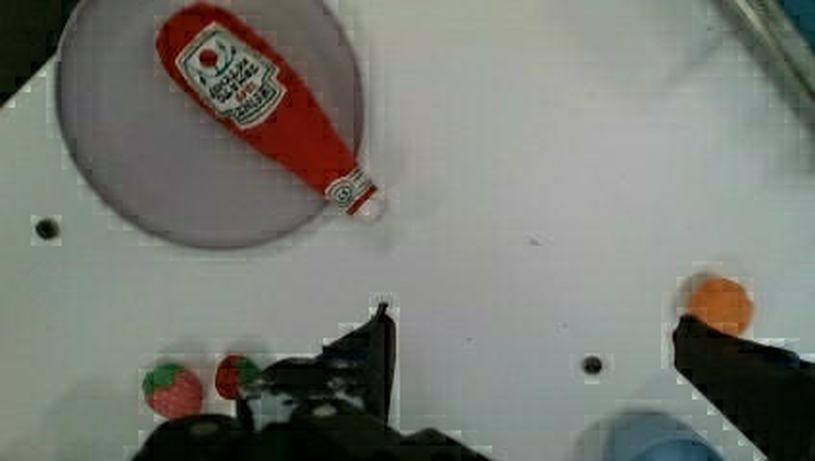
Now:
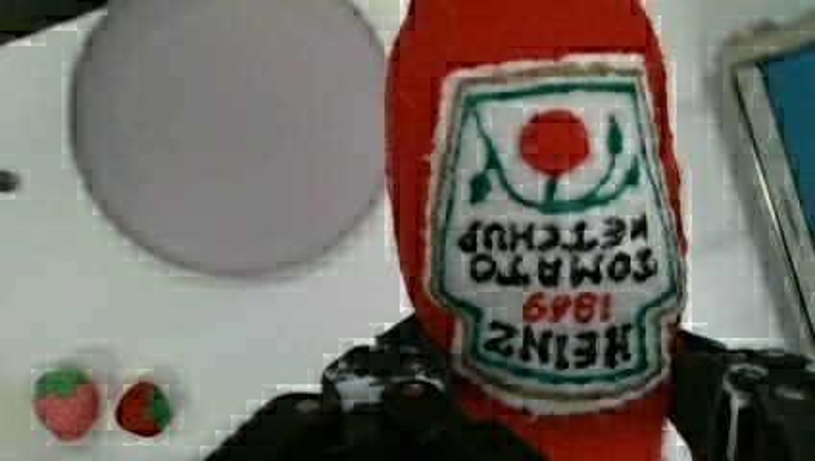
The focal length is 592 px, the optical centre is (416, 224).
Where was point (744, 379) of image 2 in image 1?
on the gripper
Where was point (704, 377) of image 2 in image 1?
on the gripper
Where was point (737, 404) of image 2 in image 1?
on the gripper
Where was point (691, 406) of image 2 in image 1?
on the gripper
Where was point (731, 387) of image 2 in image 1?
on the gripper
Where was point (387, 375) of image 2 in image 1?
on the gripper
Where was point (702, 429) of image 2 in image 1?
on the gripper
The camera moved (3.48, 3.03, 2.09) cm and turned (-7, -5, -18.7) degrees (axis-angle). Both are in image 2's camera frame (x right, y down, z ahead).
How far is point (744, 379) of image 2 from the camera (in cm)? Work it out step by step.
In image 1: it moves with the camera, so can't triangulate
Depth by eye: about 11.9 cm
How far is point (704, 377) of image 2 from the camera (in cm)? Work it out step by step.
In image 1: it moves with the camera, so can't triangulate
Depth by eye: about 12.7 cm
